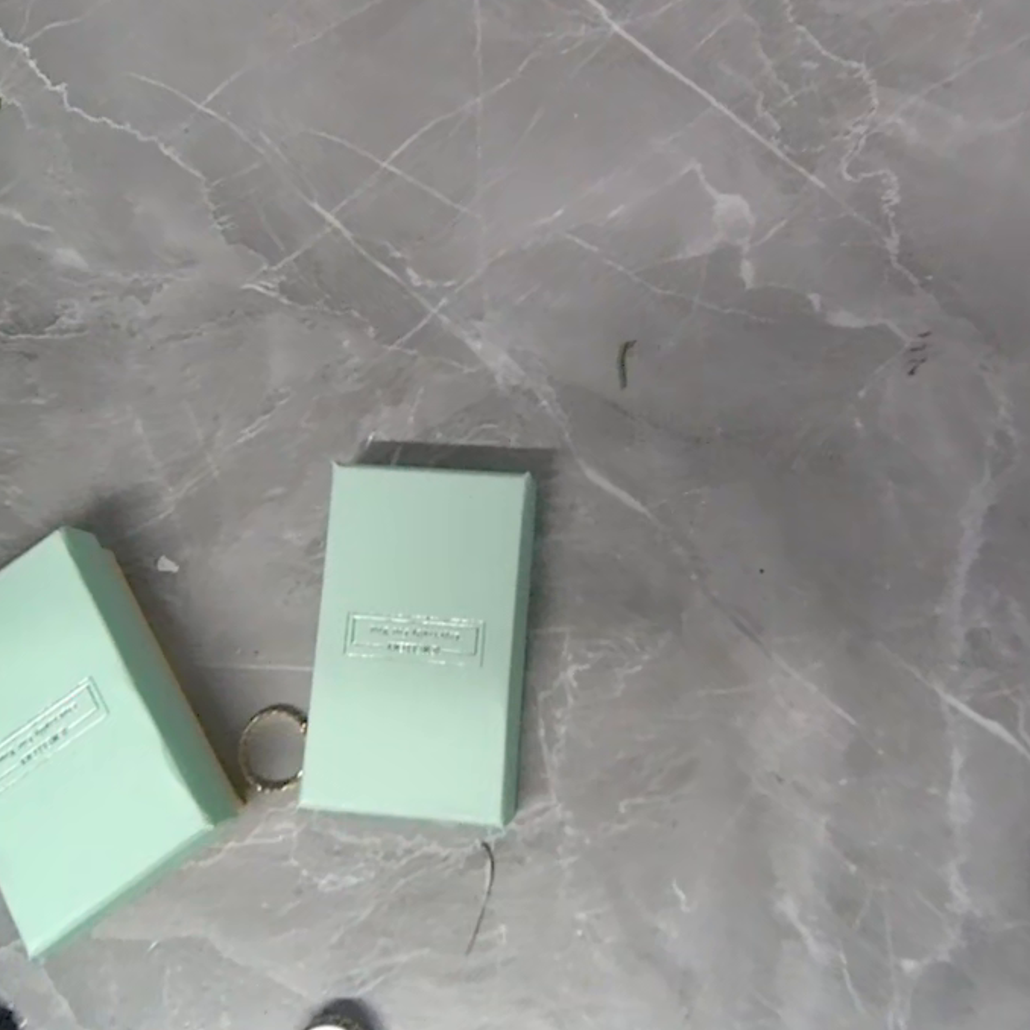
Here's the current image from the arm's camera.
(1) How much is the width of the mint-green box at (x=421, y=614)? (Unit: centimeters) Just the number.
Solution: 5.1
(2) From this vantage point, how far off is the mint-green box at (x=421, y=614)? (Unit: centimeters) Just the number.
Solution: 25.0
